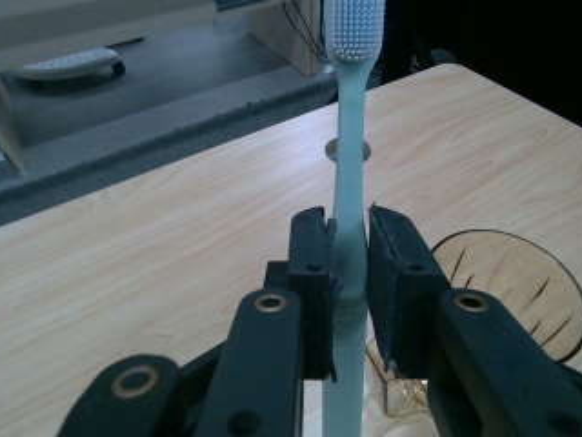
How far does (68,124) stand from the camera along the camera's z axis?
1.572 meters

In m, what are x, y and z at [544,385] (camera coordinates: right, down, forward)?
(0.035, 0.023, 0.052)

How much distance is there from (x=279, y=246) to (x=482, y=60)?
4.366ft

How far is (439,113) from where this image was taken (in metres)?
0.466

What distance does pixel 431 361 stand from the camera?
0.078 meters

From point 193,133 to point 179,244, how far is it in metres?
1.254

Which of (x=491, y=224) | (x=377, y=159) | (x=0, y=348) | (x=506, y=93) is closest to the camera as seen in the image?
(x=0, y=348)

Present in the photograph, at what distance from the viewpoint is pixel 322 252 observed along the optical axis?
85 millimetres

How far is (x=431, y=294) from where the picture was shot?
76mm

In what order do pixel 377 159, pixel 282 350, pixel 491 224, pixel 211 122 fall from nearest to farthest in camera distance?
1. pixel 282 350
2. pixel 491 224
3. pixel 377 159
4. pixel 211 122

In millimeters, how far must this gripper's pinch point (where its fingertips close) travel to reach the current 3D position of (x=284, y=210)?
258

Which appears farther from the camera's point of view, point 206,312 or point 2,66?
point 2,66

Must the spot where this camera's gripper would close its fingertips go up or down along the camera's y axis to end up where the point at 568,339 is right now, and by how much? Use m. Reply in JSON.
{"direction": "down", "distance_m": 0.050}

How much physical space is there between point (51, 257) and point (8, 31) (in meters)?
1.156

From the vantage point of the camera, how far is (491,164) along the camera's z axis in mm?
401

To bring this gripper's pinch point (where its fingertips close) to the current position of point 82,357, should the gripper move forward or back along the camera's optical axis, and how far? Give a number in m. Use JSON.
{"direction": "forward", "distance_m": 0.168}

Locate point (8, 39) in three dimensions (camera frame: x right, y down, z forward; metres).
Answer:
(-0.814, -0.517, 1.165)

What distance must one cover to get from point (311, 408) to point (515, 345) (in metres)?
0.217

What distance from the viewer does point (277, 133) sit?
0.453 meters

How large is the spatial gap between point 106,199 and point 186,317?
0.166m

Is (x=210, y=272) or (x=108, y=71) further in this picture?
(x=108, y=71)

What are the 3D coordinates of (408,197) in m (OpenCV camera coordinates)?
(0.113, -0.020, 0.374)

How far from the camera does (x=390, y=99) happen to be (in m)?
0.493

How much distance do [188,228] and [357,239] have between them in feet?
0.899

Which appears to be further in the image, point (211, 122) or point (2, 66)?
point (211, 122)

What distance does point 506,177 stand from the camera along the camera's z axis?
15.17 inches

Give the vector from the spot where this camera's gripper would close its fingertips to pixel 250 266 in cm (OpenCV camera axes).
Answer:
(-4.8, 3.2, 21.5)
